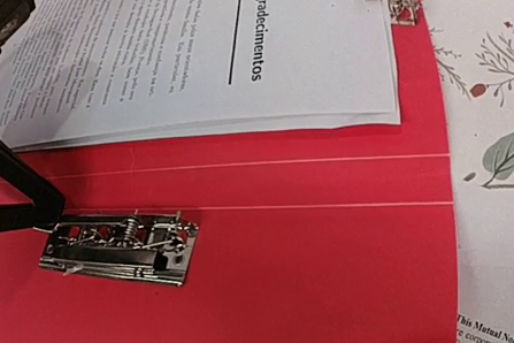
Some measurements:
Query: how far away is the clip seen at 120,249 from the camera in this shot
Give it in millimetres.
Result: The z-distance from the camera to the clip seen at 120,249 is 189 millimetres.
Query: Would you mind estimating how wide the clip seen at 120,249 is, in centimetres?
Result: To grasp the clip seen at 120,249, the gripper must open about 3.2 centimetres.
